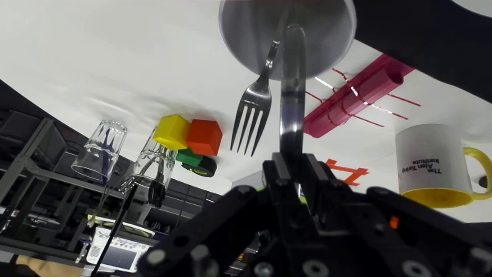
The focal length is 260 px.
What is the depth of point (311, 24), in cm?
19.7
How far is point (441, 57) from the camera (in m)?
0.275
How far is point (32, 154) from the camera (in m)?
2.502
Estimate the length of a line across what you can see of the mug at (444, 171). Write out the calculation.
Actual size ~ 12.1 cm
Opposite edges: (441, 124), (447, 207)
Apparent size = sqrt((447 - 441)**2 + (207 - 124)**2) = 83 px
